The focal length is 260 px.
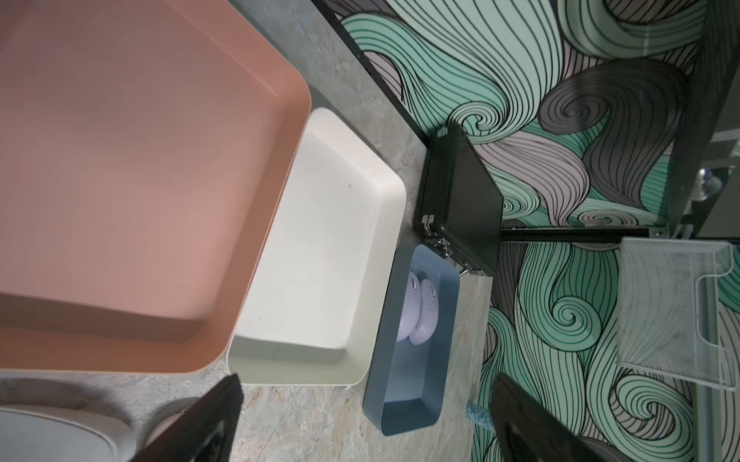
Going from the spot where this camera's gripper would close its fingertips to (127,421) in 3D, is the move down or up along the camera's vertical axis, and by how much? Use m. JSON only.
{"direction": "down", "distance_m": 0.085}

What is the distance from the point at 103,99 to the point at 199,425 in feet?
0.77

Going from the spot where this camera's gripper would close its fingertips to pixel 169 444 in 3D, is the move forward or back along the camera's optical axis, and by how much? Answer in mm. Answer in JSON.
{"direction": "back", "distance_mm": 31}

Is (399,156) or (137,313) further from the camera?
(399,156)

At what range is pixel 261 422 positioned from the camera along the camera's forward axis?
275 millimetres

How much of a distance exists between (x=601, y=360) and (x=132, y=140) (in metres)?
0.95

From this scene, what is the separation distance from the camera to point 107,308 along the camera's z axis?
0.19 metres

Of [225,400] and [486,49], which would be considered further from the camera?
[486,49]

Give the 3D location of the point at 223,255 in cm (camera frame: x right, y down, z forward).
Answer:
(-13.4, 1.8, 24.5)

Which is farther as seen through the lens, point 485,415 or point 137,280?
point 485,415

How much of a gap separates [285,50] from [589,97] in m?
0.45

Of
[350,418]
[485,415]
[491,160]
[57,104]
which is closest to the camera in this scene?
[57,104]

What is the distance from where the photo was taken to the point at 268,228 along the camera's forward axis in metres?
0.23

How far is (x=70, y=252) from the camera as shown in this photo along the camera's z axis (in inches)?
6.98

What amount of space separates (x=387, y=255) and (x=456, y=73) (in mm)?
295

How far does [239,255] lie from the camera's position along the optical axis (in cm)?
24.3

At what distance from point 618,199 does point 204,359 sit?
824mm

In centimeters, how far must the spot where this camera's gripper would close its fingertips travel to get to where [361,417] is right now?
35.1

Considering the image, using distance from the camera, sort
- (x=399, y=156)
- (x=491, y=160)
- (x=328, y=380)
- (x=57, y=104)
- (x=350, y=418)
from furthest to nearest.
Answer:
(x=491, y=160) > (x=399, y=156) > (x=350, y=418) > (x=328, y=380) > (x=57, y=104)

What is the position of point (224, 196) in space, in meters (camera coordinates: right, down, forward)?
(-0.133, -0.035, 0.245)

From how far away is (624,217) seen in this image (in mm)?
648

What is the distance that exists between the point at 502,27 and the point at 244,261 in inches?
16.40

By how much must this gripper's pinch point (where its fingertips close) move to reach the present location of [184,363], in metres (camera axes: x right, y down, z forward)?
(-0.140, 0.042, 0.105)

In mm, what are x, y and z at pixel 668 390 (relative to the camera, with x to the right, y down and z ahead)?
(660, 314, 560)

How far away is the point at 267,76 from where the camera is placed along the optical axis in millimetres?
263

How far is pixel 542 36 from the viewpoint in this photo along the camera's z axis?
338 millimetres

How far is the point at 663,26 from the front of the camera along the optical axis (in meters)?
0.30
